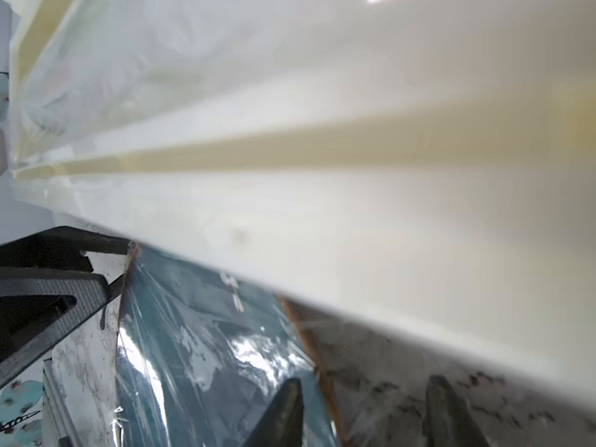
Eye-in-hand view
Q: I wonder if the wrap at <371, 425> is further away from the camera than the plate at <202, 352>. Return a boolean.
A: False
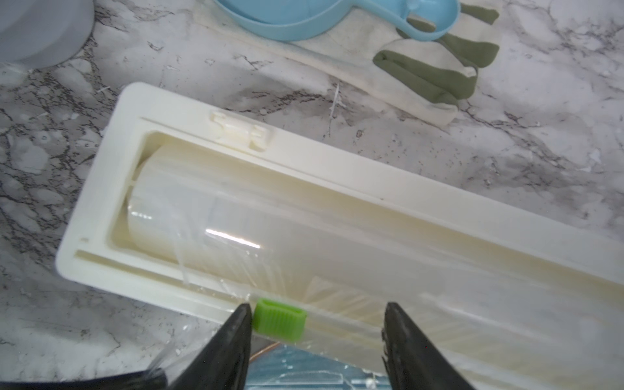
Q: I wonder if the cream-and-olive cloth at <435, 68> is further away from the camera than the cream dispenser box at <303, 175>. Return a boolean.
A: True
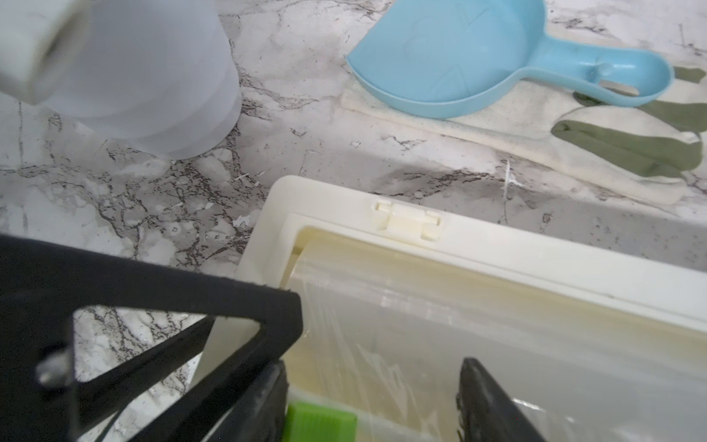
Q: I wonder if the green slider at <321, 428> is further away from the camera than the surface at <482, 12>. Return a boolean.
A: False
